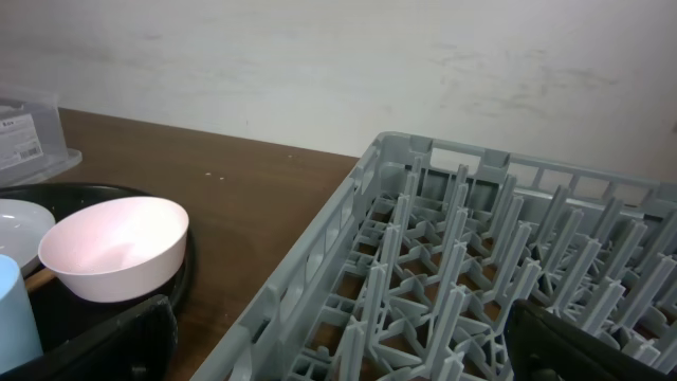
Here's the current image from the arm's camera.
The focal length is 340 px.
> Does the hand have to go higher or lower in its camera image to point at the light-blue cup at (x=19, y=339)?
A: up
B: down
B
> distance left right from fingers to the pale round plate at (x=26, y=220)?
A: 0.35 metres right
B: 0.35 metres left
B
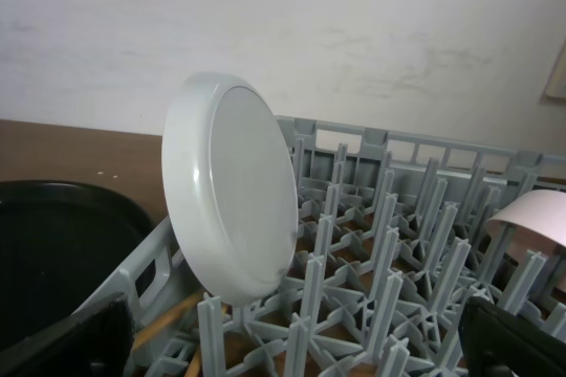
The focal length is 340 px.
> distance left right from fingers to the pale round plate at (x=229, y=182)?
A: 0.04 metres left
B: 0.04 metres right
A
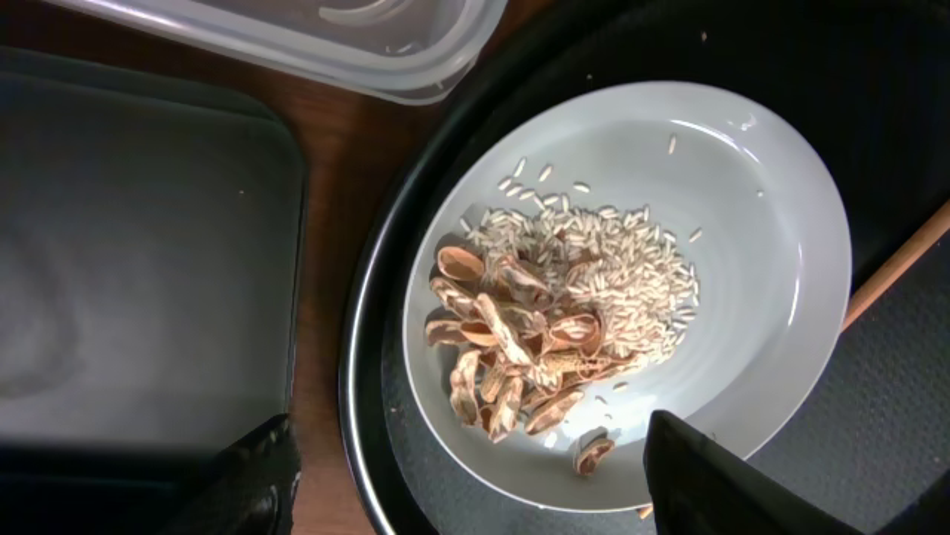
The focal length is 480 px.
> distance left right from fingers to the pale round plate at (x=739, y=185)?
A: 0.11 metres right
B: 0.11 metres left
A
